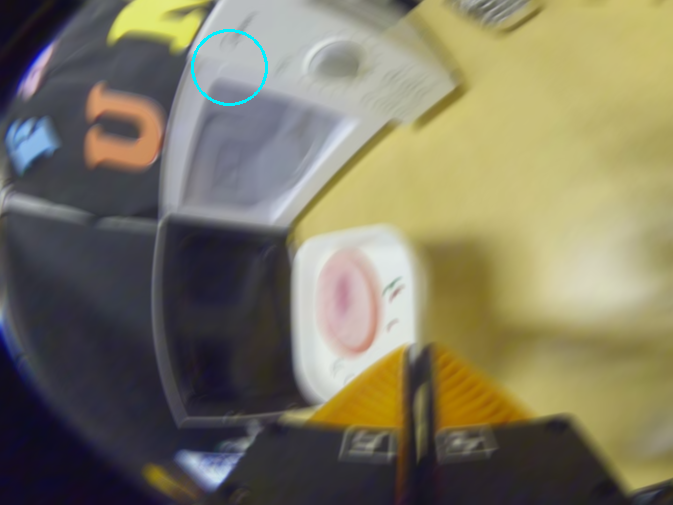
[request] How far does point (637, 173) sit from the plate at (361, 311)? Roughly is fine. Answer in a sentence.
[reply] The real-world distance between the plate at (361, 311) and point (637, 173) is approximately 9 inches.
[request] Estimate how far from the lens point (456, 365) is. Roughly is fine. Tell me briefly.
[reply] Point (456, 365) sits 5 inches from the camera.
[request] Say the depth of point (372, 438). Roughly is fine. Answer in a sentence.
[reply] Seen from the camera, point (372, 438) lies at a depth of 3 inches.
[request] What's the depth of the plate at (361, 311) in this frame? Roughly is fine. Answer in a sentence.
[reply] The camera sees the plate at (361, 311) at a depth of 8 inches.
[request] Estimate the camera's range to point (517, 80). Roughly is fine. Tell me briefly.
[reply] The depth of point (517, 80) is 7 inches.
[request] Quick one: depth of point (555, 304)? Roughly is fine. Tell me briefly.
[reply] The camera sees point (555, 304) at a depth of 6 inches.
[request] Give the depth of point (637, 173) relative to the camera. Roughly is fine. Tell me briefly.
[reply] The camera is separated from point (637, 173) by 4 inches.
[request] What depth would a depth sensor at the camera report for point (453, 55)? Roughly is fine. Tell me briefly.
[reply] Judging by eye, point (453, 55) is 10 inches from the camera.
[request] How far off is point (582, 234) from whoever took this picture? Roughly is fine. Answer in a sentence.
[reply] Seen from the camera, point (582, 234) lies at a depth of 6 inches.
